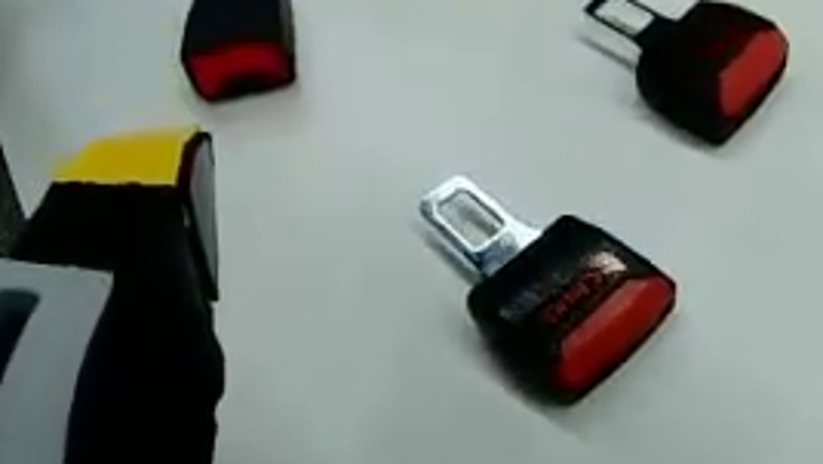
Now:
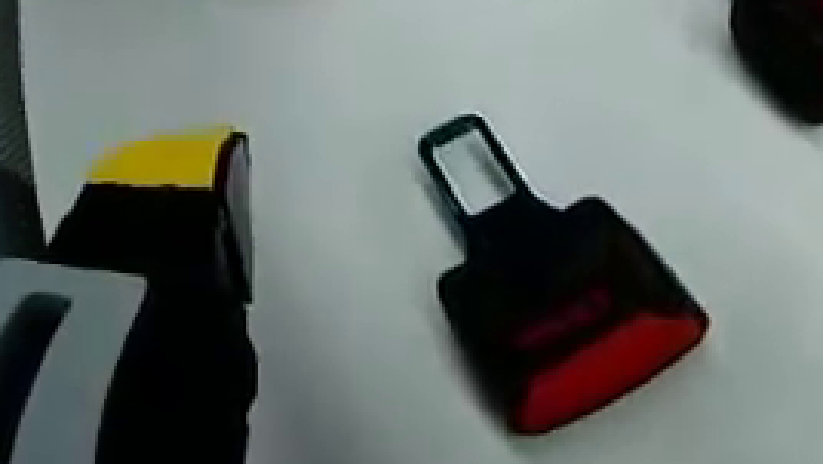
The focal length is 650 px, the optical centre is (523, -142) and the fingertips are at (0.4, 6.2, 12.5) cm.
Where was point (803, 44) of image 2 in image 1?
[695, 90]
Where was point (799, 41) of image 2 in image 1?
[692, 89]
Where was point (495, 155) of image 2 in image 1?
[484, 205]
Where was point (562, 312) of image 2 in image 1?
[569, 287]
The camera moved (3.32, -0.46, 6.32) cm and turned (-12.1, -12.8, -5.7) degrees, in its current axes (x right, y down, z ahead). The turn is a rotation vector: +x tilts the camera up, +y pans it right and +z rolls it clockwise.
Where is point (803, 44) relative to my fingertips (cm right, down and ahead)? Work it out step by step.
Same point in image 1: (695, 90)
Lens distortion: large, but it has little effect on this depth
Without the rotation = (695, 90) rotated by (12.1, 12.8, 5.7) degrees = (830, -20)
Shift in y = -20 − 44 = -64 px
Pixels from centre = -20 − (-142) = 122 px
Depth = (focal length × move down − pixels from centre × move ahead) ÷ shift = (650 × (-0.46) − 122 × 6.32) ÷ (-64) = (-299 − 771.04) ÷ (-64) = -1070.04 ÷ (-64) = 16.7 cm
Right of the camera ≈ 7.9 cm
Down from the camera ≈ 5.3 cm
Offset = (right, down, depth) − fingertips = (7.9, 5.3, 16.7) − (0.4, 6.2, 12.5) = (7.5, -0.9, 4.2) cm
Between the fingers? no
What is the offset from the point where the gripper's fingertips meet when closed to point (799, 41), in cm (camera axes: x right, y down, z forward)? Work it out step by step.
Same point in image 1: (692, 89)
Lens distortion: large, but it has little effect on this depth
Without the rotation = (692, 89) rotated by (12.1, 12.8, 5.7) degrees = (826, -22)
Shift in y = -22 − 41 = -63 px
Pixels from centre = -22 − (-142) = 120 px
Depth = (focal length × move down − pixels from centre × move ahead) ÷ shift = (650 × (-0.46) − 120 × 6.32) ÷ (-63) = (-299 − 758.4) ÷ (-63) = -1057.4 ÷ (-63) = 16.8 cm
Right of the camera ≈ 7.9 cm
Down from the camera ≈ 5.2 cm
Offset = (right, down, depth) − fingertips = (7.9, 5.2, 16.8) − (0.4, 6.2, 12.5) = (7.5, -1.0, 4.3) cm
Between the fingers? no
